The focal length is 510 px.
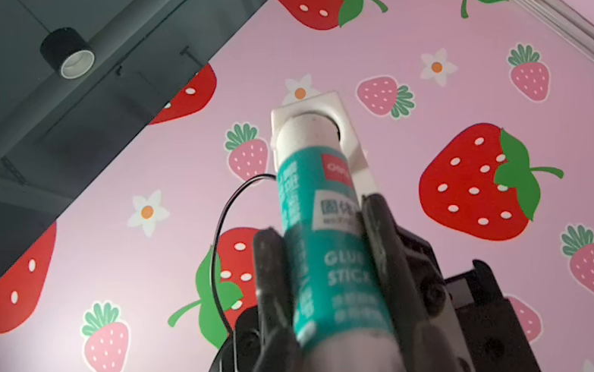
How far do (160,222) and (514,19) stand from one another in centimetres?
64.9

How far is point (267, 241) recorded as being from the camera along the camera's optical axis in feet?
0.389

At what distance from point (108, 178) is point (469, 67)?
596mm

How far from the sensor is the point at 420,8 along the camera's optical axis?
826 mm

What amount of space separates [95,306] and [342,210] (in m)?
0.765

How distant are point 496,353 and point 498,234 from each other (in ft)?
2.125

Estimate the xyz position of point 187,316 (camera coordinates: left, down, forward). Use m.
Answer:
(0.148, 0.163, 0.795)

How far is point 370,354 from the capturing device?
9.7 cm

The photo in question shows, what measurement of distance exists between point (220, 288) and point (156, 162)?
20.8 centimetres

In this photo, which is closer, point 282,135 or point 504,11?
point 282,135

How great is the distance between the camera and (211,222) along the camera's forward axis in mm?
813

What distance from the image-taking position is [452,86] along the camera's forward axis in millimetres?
800

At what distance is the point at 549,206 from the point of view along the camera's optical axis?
75.4 centimetres

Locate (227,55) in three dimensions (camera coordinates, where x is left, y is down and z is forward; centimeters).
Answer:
(11.5, -20.8, 85.3)

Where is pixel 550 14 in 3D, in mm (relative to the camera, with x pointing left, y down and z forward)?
(-425, -264, 777)

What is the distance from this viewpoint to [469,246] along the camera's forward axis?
0.761 m

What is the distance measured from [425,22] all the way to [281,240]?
78.4 centimetres

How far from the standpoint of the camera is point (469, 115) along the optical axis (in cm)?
78.9

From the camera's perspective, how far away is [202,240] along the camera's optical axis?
809 millimetres
